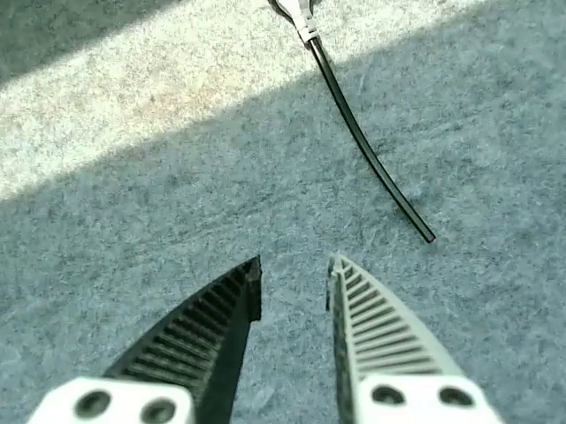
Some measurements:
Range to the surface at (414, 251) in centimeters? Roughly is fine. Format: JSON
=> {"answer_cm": 22}
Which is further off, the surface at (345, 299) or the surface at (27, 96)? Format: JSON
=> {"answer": "surface at (27, 96)"}
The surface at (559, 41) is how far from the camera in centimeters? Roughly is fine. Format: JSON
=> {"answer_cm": 22}
